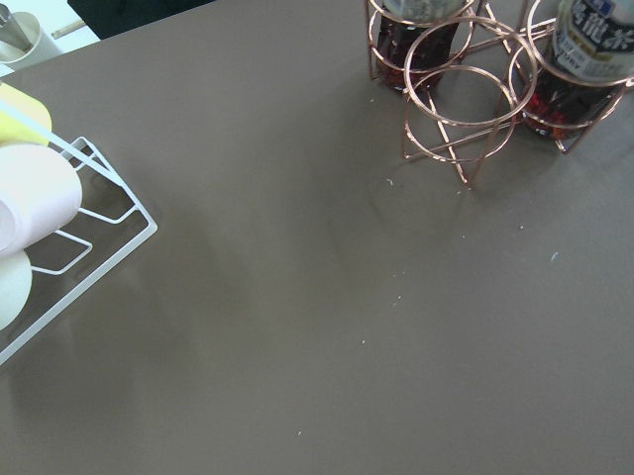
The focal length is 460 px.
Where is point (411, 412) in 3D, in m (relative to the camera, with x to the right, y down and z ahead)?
(0.075, 0.138, 0.368)

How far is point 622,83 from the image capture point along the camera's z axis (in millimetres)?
306

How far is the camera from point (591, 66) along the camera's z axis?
29.2 cm

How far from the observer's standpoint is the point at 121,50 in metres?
0.501

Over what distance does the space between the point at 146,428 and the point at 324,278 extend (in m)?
0.201

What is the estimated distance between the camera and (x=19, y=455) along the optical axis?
1.336 ft

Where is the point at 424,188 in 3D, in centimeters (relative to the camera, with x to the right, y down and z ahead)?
(9.6, -4.6, 41.4)

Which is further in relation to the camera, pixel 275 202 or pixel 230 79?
pixel 230 79

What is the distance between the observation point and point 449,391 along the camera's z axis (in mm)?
367

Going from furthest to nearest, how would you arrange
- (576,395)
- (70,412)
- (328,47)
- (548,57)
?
(328,47) > (70,412) > (576,395) > (548,57)

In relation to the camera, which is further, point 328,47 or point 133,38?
point 133,38

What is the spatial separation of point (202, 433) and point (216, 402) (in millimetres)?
28

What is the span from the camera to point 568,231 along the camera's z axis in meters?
0.386

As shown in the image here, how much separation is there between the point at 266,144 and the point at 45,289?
0.836 feet

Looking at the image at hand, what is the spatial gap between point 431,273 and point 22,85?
0.484 meters

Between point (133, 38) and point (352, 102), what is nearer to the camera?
point (352, 102)

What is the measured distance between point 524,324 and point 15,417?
45.3cm

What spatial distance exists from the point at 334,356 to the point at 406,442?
0.087m

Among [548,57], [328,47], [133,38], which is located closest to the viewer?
[548,57]

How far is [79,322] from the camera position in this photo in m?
0.430

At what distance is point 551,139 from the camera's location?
1.333ft

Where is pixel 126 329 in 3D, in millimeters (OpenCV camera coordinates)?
(-175, 81, 422)

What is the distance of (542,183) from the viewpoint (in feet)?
1.310
